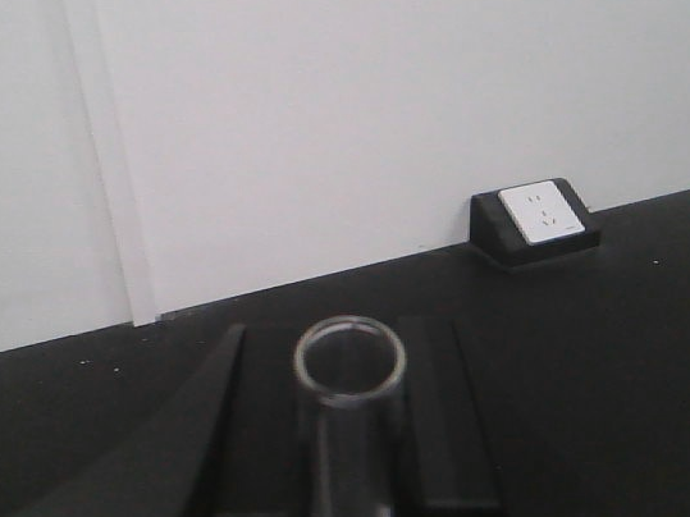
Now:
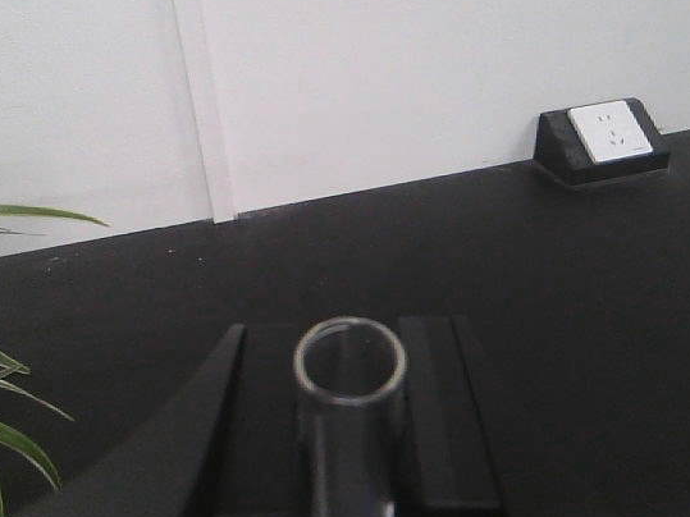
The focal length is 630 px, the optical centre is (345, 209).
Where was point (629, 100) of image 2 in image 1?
[556, 180]
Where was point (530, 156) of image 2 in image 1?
[466, 239]
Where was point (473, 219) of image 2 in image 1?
[411, 307]
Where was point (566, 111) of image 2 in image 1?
[496, 193]
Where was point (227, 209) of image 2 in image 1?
[148, 310]
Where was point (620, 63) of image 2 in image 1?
[544, 144]
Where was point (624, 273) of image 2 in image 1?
[569, 358]
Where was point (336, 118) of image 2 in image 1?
[264, 208]
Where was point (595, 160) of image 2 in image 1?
[530, 241]
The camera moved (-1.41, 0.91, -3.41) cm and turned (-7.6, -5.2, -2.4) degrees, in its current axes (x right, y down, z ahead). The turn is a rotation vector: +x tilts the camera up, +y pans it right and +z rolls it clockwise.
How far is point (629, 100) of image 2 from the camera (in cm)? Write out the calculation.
Match in image 1: (556, 180)
Lens distortion: small
Corrected for the turn = (556, 180) rotated by (7.6, 5.2, 2.4) degrees = (628, 103)
Shift in y = 103 - 100 = 3 px, too small to triangulate
Depth by eye ~ 86.4 cm
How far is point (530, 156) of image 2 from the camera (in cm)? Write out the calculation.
Match in image 1: (466, 239)
Lens distortion: small
Corrected for the turn = (466, 239) rotated by (7.6, 5.2, 2.4) degrees = (527, 161)
Shift in y = 161 - 156 = 5 px, too small to triangulate
Depth by eye ~ 88.1 cm
